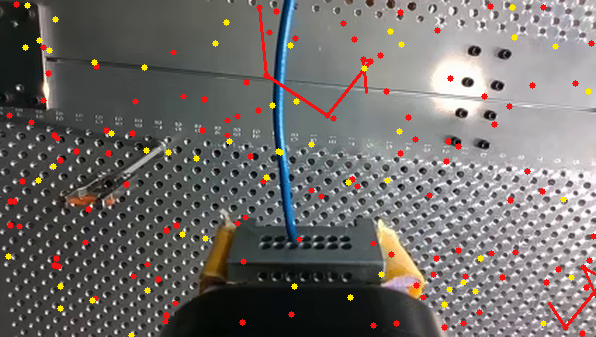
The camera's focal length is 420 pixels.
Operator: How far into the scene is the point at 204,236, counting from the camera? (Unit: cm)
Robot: 47.2
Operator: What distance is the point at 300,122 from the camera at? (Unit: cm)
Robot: 43.5
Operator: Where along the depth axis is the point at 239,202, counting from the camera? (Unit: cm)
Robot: 46.1
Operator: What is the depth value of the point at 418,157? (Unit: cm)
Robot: 44.7
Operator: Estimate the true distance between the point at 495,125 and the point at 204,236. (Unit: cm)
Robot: 33.2
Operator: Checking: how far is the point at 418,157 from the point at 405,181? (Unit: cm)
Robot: 2.9
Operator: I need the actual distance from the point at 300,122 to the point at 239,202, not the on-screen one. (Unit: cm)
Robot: 11.0
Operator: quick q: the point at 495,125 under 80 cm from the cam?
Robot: Yes
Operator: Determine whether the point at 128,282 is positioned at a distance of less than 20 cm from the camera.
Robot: No
